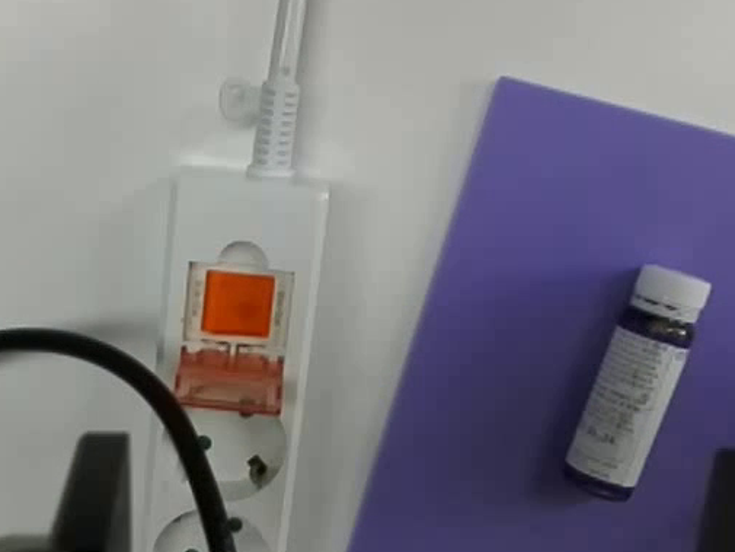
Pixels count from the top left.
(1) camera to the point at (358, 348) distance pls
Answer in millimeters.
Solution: Looks like 376 millimeters.
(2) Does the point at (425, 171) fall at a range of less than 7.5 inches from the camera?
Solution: no
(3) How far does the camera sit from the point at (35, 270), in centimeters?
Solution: 35.9 centimeters, roughly.
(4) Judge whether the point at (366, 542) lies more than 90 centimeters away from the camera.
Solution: no
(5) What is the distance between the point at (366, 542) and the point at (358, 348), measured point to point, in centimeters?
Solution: Just about 7.4 centimeters.
